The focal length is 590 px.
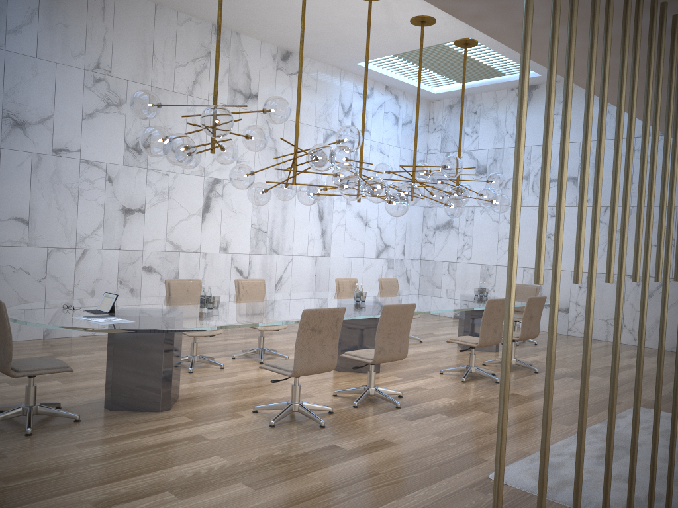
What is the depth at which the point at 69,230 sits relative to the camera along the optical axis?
321 inches

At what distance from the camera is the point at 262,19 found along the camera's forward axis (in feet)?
30.4

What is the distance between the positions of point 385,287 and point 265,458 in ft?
18.9

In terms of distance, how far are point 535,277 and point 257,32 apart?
937 cm

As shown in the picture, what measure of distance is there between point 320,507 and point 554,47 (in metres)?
2.86

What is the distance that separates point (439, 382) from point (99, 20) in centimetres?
677

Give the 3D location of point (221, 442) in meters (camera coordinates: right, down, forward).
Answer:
(-0.88, 1.41, 4.40)

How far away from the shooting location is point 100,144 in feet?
27.6

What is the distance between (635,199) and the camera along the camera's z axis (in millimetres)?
10586

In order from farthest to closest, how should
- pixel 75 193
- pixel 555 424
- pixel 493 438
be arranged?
pixel 75 193 > pixel 555 424 > pixel 493 438

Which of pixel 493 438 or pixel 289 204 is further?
pixel 289 204

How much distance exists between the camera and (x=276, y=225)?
1076cm

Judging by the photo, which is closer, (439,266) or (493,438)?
(493,438)

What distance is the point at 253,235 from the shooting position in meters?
10.4

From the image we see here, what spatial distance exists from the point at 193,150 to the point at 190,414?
2.26m

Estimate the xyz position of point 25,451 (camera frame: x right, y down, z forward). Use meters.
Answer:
(-2.14, 1.35, 4.00)

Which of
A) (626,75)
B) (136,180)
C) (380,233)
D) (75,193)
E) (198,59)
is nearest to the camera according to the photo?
(626,75)

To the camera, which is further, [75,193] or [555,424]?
[75,193]

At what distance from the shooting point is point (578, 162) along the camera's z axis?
1133 cm

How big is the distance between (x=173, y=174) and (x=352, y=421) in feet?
18.5

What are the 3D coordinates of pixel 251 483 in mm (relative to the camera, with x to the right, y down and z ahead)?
(-552, 1445, 3698)

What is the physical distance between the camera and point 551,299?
1.56 m

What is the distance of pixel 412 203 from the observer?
698cm
